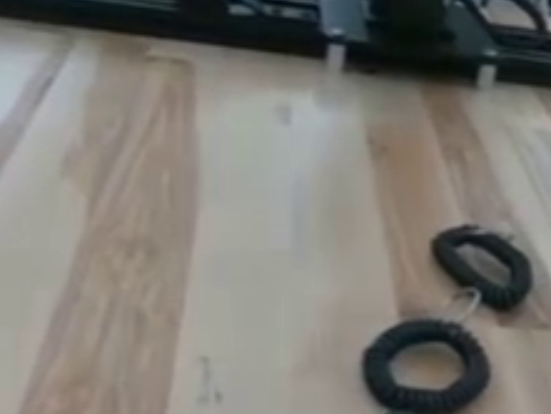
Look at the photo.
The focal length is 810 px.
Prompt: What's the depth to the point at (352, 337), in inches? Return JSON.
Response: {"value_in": 12.6}

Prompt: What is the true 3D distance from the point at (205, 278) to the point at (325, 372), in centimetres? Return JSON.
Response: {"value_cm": 7.3}

